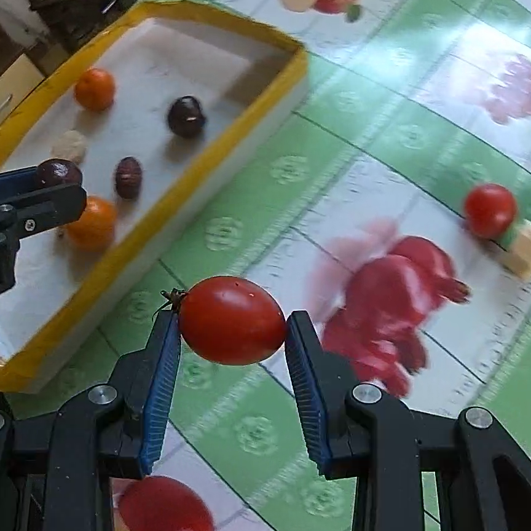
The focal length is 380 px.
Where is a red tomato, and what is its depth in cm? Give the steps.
Location: (232, 319)
Opposite edges: (187, 344), (273, 298)
Apparent size = √((273 − 187)² + (344 − 298)²) = 98 px
Physical size ≈ 3.1 cm
Distance = focal length × physical size / apparent size = 380 × 3.1 / 98 = 12.0 cm
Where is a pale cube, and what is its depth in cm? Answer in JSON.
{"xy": [525, 252], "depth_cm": 14.8}
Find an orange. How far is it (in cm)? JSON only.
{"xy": [93, 226], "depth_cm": 22.9}
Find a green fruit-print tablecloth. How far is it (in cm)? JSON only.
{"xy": [407, 133], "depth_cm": 22.3}
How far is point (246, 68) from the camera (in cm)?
27.7
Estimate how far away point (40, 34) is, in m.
1.749
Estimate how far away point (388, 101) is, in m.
0.237
